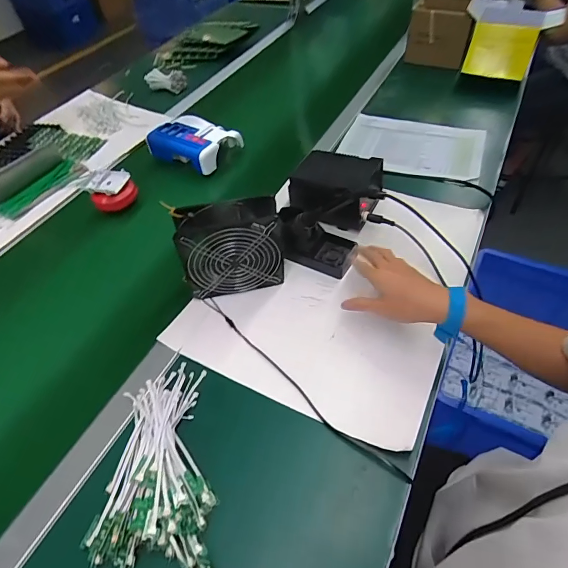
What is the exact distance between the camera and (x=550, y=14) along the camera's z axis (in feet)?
2.73

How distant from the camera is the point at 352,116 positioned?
942 millimetres

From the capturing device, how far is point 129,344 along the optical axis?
0.68 m

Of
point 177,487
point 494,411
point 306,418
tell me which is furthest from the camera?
point 494,411

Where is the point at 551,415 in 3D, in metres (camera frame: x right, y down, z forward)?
(0.590, 0.291, 0.859)

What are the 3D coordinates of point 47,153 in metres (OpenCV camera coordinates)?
(-0.521, -0.287, 0.855)

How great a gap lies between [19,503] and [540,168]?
1.68 m

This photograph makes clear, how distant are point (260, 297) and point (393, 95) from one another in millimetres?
612

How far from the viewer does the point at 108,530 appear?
404 mm

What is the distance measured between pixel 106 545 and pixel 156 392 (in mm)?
165

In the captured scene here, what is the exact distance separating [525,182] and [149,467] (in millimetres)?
1505

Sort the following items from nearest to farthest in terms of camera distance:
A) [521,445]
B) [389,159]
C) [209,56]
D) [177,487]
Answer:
1. [177,487]
2. [521,445]
3. [389,159]
4. [209,56]

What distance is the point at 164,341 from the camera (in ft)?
1.89

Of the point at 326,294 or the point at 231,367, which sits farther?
the point at 326,294

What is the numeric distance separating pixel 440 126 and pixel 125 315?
0.77 m

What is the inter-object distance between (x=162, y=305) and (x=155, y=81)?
0.74 meters

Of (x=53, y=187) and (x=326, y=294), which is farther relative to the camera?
(x=53, y=187)

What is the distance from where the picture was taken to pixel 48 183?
0.84m

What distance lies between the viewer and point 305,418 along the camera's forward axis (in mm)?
495

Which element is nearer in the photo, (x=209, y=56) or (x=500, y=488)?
(x=500, y=488)

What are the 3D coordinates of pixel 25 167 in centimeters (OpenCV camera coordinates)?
(-54.5, -24.5, 82.2)

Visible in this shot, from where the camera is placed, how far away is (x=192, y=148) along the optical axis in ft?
2.69

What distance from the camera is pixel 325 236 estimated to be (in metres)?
0.67
